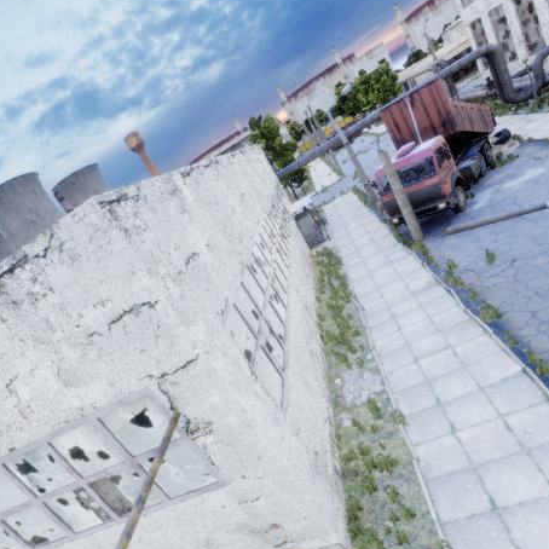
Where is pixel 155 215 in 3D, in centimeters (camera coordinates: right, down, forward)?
(-207, -100, 667)

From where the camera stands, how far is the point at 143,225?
239 inches

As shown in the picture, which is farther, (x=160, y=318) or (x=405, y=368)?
(x=405, y=368)

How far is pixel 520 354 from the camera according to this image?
9885mm

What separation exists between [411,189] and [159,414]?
14.9 m

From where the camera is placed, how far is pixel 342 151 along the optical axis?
72429mm

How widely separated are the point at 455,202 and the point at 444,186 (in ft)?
3.70

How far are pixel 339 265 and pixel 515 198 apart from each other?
27.9 ft

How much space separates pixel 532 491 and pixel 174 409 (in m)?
6.50

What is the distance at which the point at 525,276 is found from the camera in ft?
41.6

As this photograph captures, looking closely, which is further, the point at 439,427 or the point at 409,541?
the point at 439,427

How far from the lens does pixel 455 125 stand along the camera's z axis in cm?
2013

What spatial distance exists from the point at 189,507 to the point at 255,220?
10.1 metres

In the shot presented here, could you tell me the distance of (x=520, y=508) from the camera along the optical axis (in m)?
6.73

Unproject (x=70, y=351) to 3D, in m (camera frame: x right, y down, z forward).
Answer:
(-3.31, 1.24, 5.95)

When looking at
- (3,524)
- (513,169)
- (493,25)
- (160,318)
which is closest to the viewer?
(160,318)

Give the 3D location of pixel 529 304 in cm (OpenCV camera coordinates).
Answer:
(713, 89, 1142)

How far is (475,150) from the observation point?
22262 millimetres

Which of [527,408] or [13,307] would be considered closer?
[13,307]

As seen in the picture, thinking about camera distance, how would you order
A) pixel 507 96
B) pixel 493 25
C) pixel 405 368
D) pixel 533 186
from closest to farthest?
pixel 405 368 < pixel 533 186 < pixel 507 96 < pixel 493 25

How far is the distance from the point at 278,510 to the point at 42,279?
19.0 ft

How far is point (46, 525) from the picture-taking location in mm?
7983

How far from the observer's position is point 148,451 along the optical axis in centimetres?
667
